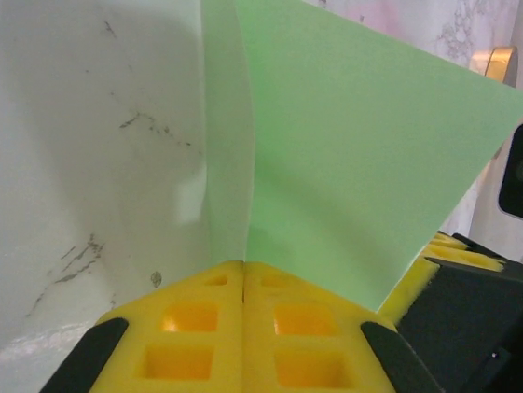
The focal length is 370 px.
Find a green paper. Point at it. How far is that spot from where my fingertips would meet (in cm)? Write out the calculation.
Where the fingertips would meet: at (243, 282), depth ≈ 9.5 cm
Green paper: at (229, 128), depth ≈ 11.1 cm
Forward = object depth − fingertip depth = 11.1 − 9.5 = 1.6 cm
Right of the fingertips ≈ -0.4 cm
Down from the fingertips ≈ -4.2 cm
Distance = √(forward² + right² + down²) = √(1.6² + (-0.4)² + (-4.2)²) = 4.5 cm
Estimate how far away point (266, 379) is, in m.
0.049
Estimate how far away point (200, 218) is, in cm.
11.9
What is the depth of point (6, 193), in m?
0.075
